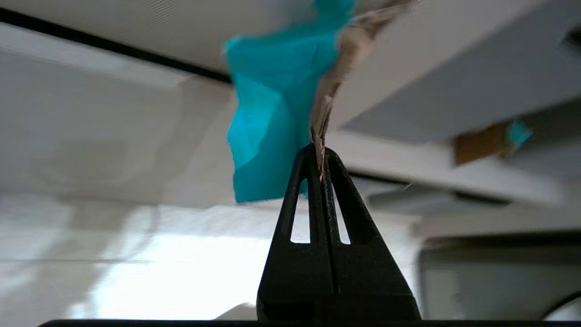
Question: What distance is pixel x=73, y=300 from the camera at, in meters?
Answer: 0.639 meters

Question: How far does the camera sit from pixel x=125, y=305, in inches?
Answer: 26.2 inches

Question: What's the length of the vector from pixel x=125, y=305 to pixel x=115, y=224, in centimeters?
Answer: 18.7 centimeters

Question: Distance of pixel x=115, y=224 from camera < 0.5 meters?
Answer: nope

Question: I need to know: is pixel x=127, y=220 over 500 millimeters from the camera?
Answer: yep

